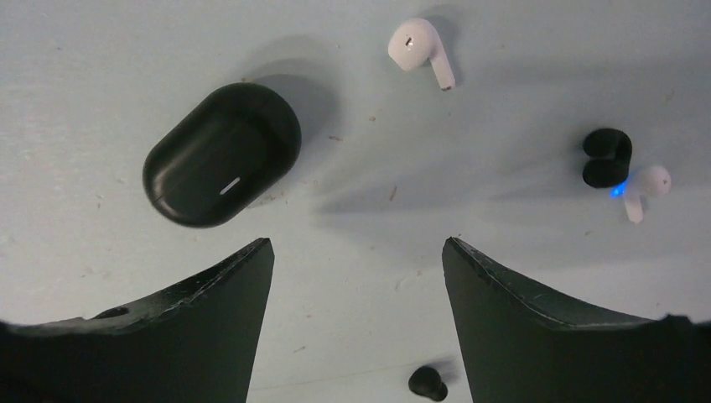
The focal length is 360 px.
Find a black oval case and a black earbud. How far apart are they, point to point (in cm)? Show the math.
Black oval case: at (220, 153), depth ≈ 12.8 cm
Black earbud: at (605, 156), depth ≈ 15.8 cm
Difference across the image ≈ 15.9 cm
Depth difference = 15.8 − 12.8 = 3.0 cm
Total distance = √(difference across the image² + depth difference²) = √(15.9² + 3.0²) = 16.2 cm
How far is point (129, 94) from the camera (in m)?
0.138
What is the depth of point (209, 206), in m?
0.137
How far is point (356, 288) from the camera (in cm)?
19.1
